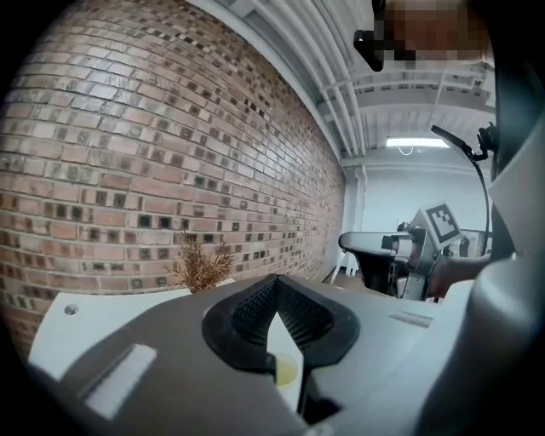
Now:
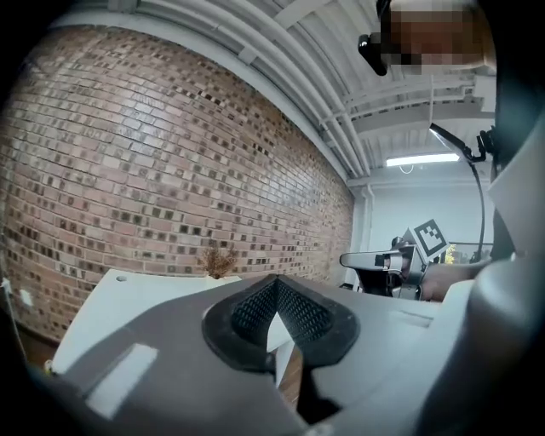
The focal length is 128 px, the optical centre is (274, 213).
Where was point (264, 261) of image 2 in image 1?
[263, 253]
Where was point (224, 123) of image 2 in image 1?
[207, 69]
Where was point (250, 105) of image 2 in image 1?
[242, 56]
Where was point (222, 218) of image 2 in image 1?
[203, 200]
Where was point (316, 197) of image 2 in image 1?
[315, 175]
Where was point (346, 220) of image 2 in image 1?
[339, 201]
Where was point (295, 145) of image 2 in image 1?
[293, 110]
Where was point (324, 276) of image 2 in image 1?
[321, 261]
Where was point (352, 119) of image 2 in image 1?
[355, 91]
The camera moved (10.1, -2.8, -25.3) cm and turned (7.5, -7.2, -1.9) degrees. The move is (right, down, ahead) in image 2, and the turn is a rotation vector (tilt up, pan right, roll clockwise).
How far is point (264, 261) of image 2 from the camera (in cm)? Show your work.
Match in image 1: (263, 253)
Lens distortion: small
Without the rotation = (263, 253) rotated by (-7.5, 7.2, 1.9) degrees = (277, 272)
Shift in x = 277 − 264 = 13 px
Pixels from centre = 277 − 274 = 3 px
Depth = (focal length × move right − pixels from centre × move ahead) / shift = (128 × 10.1 − 3 × (-25.3)) / 13 = (1292.8 − (-75.9)) / 13 = 1368.7 / 13 = 105.3 cm
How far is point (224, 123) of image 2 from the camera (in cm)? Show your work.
Match in image 1: (207, 69)
Lens distortion: too large to triangulate
Depth by eye ≈ 76.9 cm
